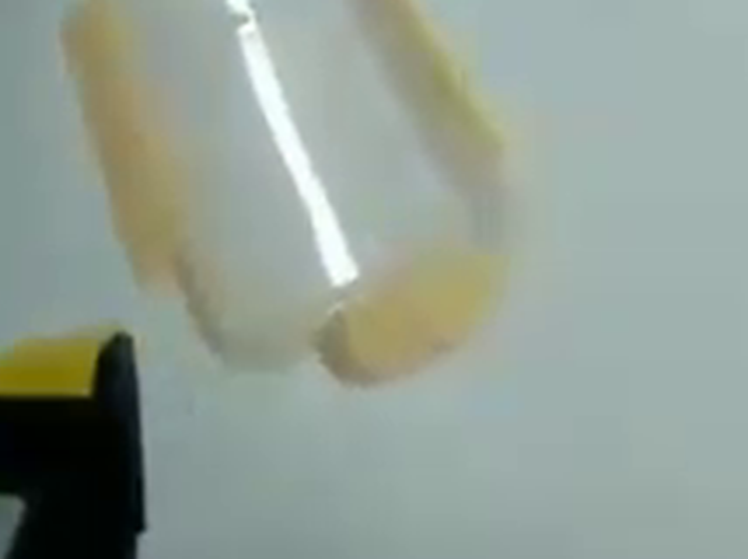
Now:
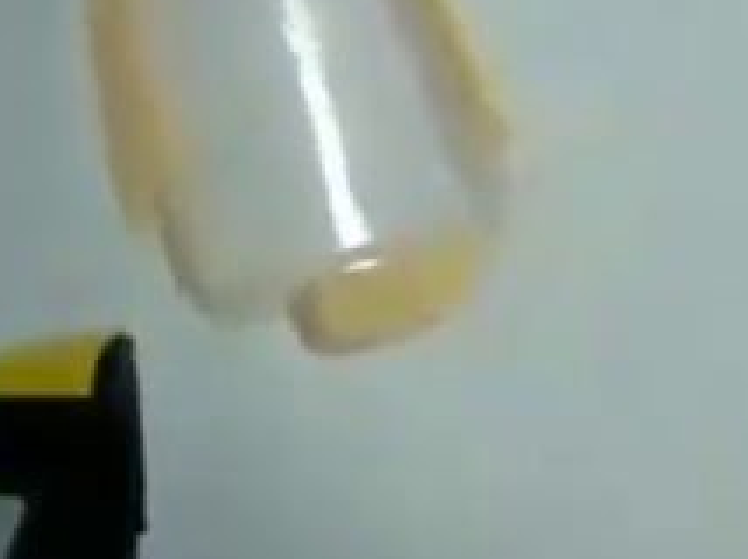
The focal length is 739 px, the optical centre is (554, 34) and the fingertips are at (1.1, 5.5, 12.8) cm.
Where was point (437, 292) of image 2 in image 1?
[453, 316]
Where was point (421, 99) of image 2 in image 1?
[415, 129]
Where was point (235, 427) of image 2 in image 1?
[276, 469]
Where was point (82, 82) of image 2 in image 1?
[75, 147]
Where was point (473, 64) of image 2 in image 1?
[462, 89]
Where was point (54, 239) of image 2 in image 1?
[65, 294]
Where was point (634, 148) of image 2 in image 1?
[626, 149]
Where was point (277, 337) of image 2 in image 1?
[307, 374]
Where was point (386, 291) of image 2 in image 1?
[406, 319]
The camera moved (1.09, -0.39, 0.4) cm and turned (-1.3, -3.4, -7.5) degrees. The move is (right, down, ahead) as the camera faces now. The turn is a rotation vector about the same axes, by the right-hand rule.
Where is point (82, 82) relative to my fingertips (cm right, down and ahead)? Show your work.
In image 1: (75, 147)
Lens distortion: too large to triangulate
Estimated depth ≈ 23.9 cm
Right of the camera ≈ -18.0 cm
Down from the camera ≈ 1.8 cm
From the fingertips = (right, down, depth) − fingertips = (-18.0, 1.8, 23.9) − (1.1, 5.5, 12.8) = (-19.1, -3.7, 11.1) cm
Would closing now pinch that exact spot? no
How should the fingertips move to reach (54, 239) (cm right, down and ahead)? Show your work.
In image 1: (65, 294)
Lens distortion: noticeable, but triangulation still works here
Corrected for the turn = (65, 294) rotated by (1.3, 3.4, 7.5) degrees = (102, 206)
Disparity in x = 102 − 54 = 48 px
Pixels from centre = 102 − 554 = -452 px
Depth = (focal length × move right − pixels from centre × move ahead) ÷ disparity = (739 × 1.09 − (-452) × 0.4) ÷ 48 = (805.51 − (-180.8)) ÷ 48 = 986.31 ÷ 48 = 20.5 cm
Right of the camera ≈ -17.3 cm
Down from the camera ≈ 7.1 cm
From the fingertips = (right, down, depth) − fingertips = (-17.3, 7.1, 20.5) − (1.1, 5.5, 12.8) = (-18.4, 1.6, 7.7) cm
Would closing now pinch that exact spot? no
